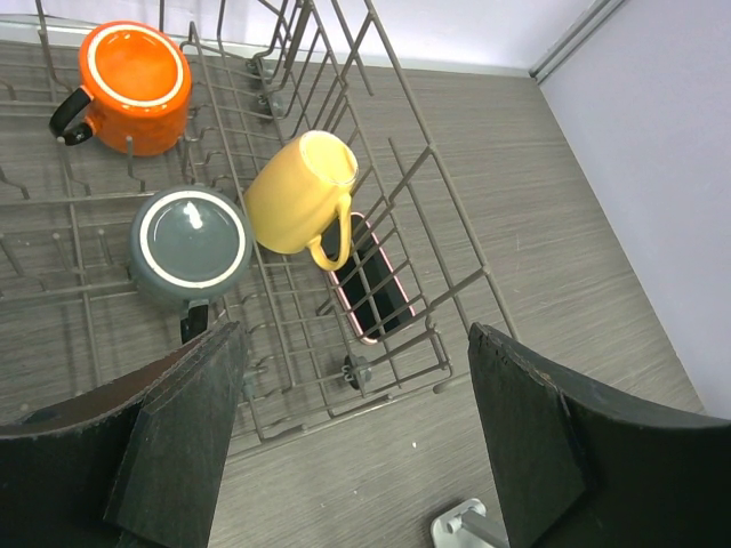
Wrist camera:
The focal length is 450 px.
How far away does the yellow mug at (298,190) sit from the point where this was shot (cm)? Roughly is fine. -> Depth: 37 centimeters.
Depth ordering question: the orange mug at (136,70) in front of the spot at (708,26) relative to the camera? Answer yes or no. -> Yes
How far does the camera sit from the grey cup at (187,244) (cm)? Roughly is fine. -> Roughly 31 centimeters from the viewpoint.
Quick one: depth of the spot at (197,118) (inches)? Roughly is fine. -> It's about 19 inches away.
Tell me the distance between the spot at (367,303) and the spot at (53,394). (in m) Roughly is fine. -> Somewhere around 0.30 meters.
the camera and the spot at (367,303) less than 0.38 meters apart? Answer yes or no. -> No
